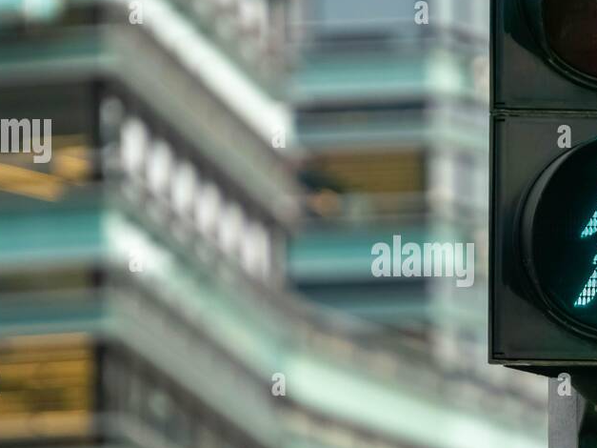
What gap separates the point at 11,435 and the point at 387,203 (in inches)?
728

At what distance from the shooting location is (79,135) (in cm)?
4933

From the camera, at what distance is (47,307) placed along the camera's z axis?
159ft

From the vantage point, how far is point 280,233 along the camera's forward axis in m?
55.7

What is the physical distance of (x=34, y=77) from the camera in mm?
49668

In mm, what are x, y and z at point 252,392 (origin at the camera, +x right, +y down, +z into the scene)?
(-817, 2999, 52018)

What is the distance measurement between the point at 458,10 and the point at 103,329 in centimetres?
2021

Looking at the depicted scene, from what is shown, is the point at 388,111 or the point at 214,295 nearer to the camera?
the point at 214,295

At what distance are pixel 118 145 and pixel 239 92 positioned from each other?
5368 mm

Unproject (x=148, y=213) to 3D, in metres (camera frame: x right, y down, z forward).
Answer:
(-2.54, -0.17, 49.49)

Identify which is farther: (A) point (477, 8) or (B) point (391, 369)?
(A) point (477, 8)

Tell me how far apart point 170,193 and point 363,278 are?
558 inches

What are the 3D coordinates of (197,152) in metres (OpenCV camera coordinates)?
(-1.78, -1.25, 51.71)

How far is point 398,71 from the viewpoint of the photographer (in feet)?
214

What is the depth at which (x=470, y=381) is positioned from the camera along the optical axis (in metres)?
58.2

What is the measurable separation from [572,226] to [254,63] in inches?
1914

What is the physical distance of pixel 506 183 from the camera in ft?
18.7

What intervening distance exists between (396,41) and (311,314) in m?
12.7

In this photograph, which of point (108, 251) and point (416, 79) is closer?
point (108, 251)

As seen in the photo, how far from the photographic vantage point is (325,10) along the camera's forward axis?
65569 mm

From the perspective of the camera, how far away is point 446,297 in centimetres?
6262
